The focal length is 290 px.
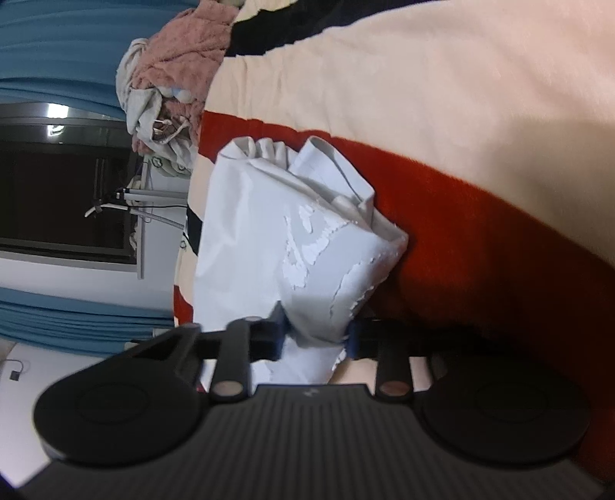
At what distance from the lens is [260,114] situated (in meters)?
0.321

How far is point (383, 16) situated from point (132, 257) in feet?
6.703

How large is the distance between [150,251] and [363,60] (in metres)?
1.852

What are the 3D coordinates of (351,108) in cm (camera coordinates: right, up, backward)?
(2.5, 8.4, -17.1)

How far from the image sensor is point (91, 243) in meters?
1.519

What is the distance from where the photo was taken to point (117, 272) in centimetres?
159.4

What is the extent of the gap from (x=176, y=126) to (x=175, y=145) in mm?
93

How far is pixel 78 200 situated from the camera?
4.546 feet

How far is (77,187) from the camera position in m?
1.354

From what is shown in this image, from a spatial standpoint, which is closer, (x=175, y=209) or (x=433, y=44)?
(x=433, y=44)

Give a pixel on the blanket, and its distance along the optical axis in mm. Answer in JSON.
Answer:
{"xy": [461, 96], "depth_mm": 98}

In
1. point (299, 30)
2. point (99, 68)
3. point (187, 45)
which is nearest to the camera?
point (299, 30)

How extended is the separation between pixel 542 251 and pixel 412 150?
7.4 cm

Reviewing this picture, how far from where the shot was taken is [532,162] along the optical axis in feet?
0.245

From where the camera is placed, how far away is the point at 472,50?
0.090 m

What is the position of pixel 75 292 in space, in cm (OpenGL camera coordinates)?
(-167.0, -37.5, -146.5)

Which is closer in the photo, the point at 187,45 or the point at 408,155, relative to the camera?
the point at 408,155

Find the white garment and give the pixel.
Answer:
(292, 238)

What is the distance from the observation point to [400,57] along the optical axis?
132 millimetres
